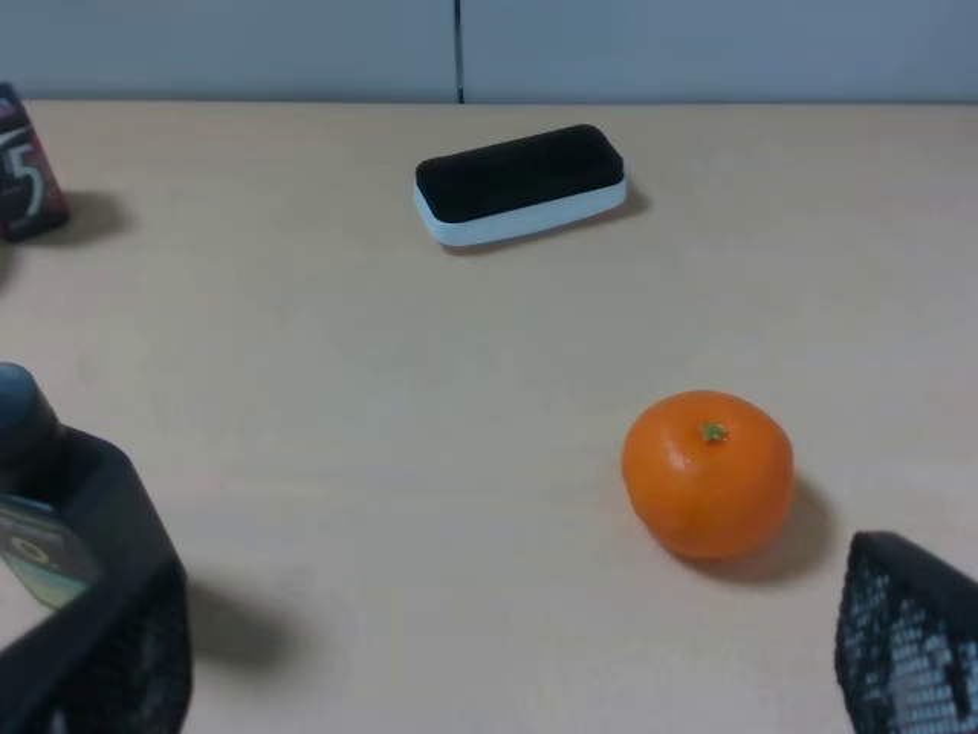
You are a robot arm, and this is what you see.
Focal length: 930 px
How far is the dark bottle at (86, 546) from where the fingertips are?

0.266 m

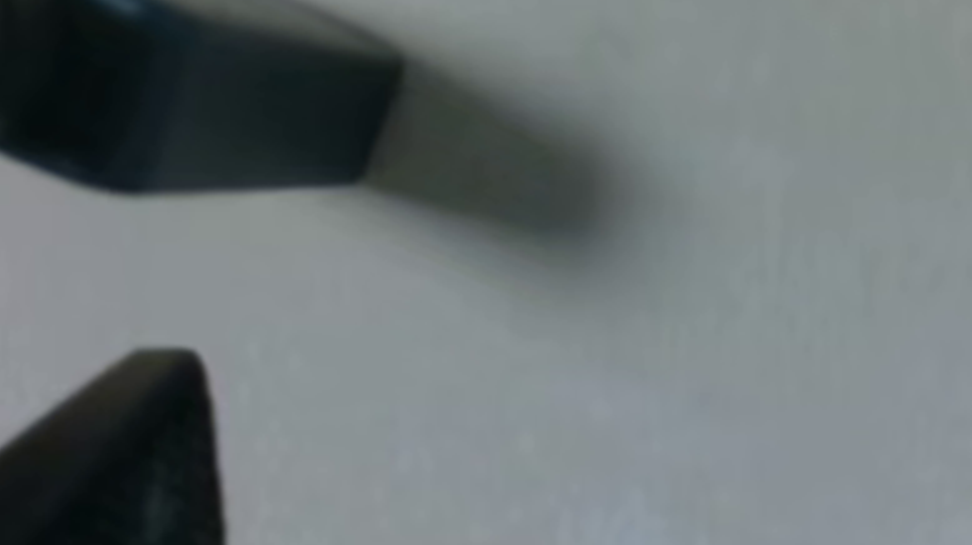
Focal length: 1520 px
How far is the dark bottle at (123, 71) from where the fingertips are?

0.174 m

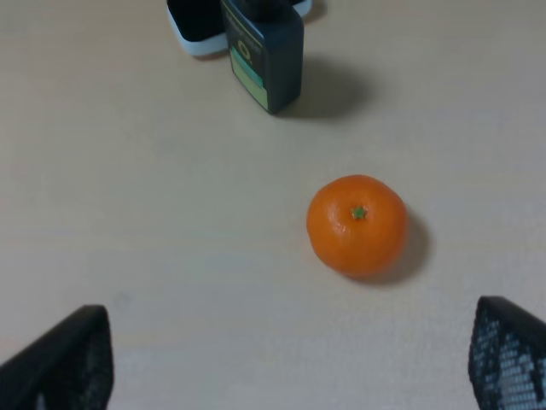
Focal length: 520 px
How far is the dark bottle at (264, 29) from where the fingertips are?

0.295 m

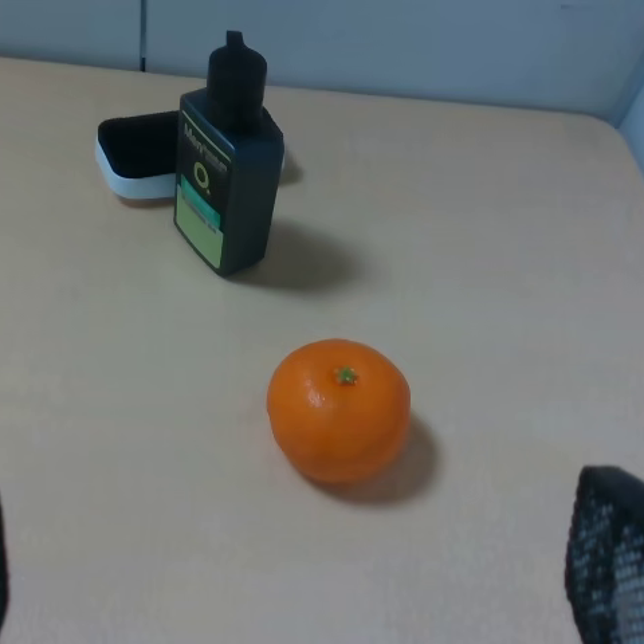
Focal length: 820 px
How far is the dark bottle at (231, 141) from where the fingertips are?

0.357 m

